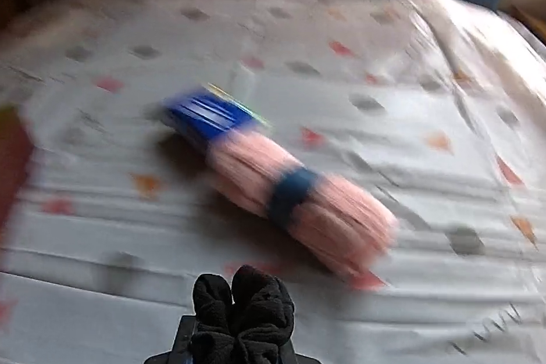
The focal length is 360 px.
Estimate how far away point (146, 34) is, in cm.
44.3
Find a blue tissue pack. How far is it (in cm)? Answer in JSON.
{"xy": [209, 116], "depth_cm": 26.3}
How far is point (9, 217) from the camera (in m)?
0.244
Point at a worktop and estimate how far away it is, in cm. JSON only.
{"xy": [466, 292], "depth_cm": 19.5}
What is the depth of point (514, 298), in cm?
18.7
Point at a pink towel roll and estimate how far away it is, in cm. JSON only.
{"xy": [297, 199], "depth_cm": 20.6}
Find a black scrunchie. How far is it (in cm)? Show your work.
Pixel: (242, 338)
Edges: (192, 357), (277, 361)
Size in the image = sqrt((277 - 192)^2 + (361 - 357)^2) = 85 px
True size: about 2.4 cm
Depth = focal length * true size / size in the image = 360 * 2.4 / 85 = 10.2 cm
